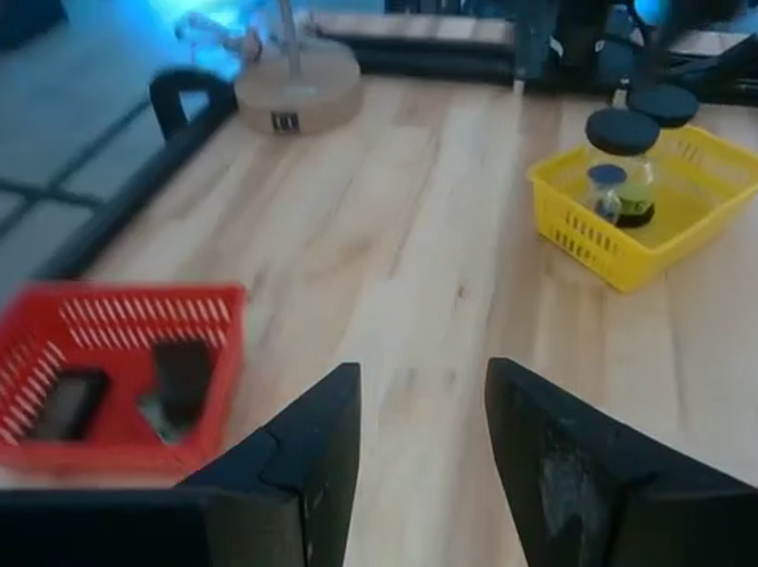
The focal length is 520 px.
Which way should the end effector shift to line up with the red basket @ column 72, row 324, left or right? Answer in a sentence. To grasp the red basket @ column 72, row 324, the jaws have to slide left.
What advance is still needed to bring the fingertips level with the yellow basket @ column 712, row 173, in centimeters? No need to be exact. Answer in a sentence. Moving straight along its axis, the tool tip reaches the level of the yellow basket @ column 712, row 173 after 32 centimetres.
Is the yellow basket @ column 712, row 173 located on the left relative to the gripper in this image? Reply YES or NO. NO
What forward distance along the gripper's pointing direction separates the fingertips from the red basket @ column 72, row 324, in centimeters? No need to be exact. Answer in a sentence. The along-axis distance from the fingertips to the red basket @ column 72, row 324 works out to 22 centimetres.
